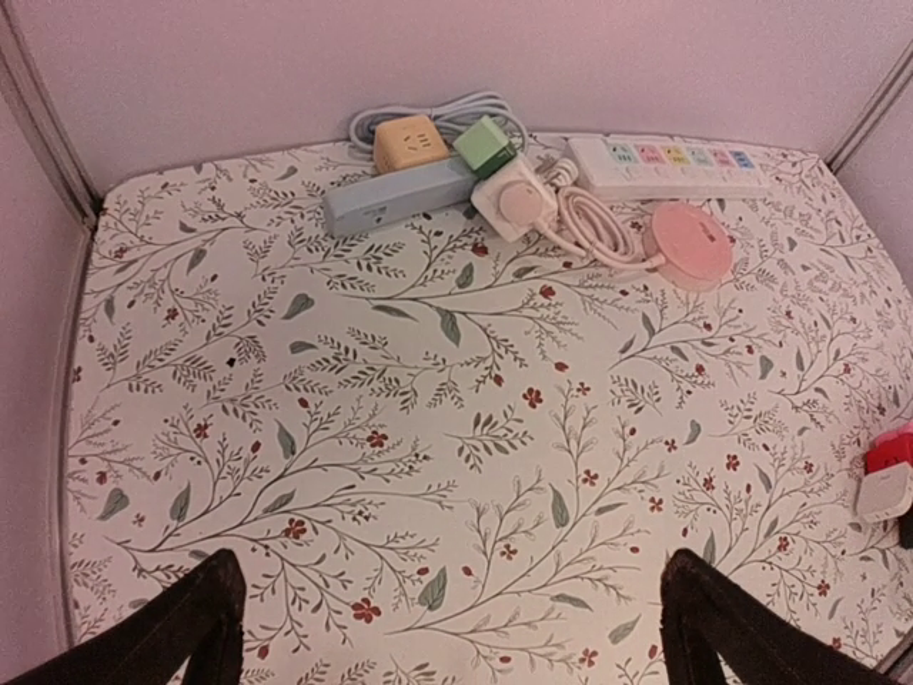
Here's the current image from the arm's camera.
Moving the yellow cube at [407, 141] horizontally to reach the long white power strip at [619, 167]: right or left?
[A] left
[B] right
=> B
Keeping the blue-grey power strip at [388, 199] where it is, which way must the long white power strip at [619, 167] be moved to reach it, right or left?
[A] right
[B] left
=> B
